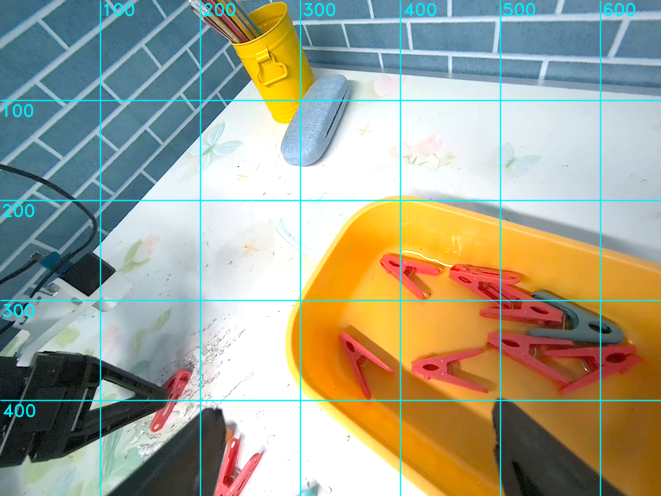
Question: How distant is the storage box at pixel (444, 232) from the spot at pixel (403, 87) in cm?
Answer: 27.9cm

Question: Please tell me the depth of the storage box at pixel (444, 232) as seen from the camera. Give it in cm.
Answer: 23.6cm

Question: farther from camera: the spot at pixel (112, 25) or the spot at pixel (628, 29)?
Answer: The spot at pixel (112, 25)

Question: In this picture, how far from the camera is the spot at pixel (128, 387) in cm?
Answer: 23.8cm

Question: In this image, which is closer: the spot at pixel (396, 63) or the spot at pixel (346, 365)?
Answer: The spot at pixel (346, 365)

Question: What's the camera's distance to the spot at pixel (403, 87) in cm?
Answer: 41.8cm

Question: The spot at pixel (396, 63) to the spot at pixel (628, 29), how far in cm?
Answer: 28.8cm

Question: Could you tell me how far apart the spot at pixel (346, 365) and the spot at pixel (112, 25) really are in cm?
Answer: 59.9cm

